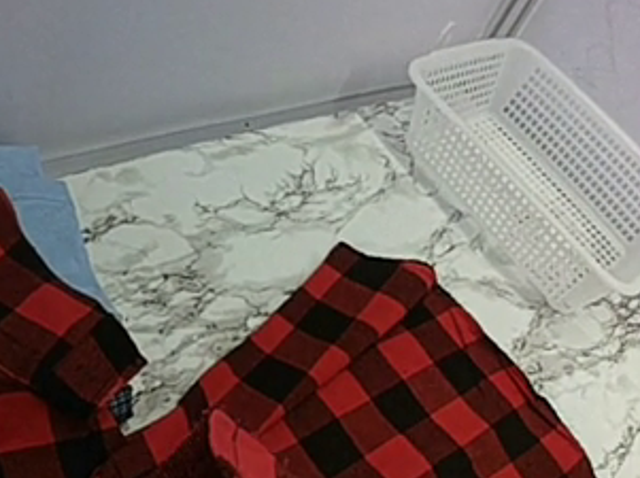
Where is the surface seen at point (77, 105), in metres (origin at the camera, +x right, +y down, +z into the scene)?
(-0.216, -0.119, 0.609)

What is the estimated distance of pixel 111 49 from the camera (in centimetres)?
58.5

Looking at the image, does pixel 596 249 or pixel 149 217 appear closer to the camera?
pixel 149 217

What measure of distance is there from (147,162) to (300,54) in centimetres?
20.4

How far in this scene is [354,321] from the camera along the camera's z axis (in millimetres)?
627

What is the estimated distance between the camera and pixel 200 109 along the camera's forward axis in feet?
2.390

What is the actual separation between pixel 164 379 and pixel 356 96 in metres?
0.465

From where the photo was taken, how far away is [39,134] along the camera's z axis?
60.9cm

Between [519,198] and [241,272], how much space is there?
0.963ft

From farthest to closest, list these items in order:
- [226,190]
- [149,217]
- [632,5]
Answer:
[632,5] → [226,190] → [149,217]

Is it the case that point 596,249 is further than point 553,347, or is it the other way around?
point 596,249

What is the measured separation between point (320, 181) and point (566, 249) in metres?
0.265

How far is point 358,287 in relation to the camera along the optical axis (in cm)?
65.7

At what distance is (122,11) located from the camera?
556 millimetres

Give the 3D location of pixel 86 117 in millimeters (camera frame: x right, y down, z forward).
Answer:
(-216, -111, 632)

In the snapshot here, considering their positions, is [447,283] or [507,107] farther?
[507,107]

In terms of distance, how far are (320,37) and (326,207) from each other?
0.600 feet

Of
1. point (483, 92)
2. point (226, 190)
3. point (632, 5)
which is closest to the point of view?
point (226, 190)

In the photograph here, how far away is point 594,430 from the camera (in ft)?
2.218

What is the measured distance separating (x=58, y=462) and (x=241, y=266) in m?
0.269

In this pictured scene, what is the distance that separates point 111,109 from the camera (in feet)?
2.103

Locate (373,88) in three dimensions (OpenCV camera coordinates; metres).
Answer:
(0.068, -0.191, 0.895)

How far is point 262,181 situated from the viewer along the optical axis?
722 millimetres
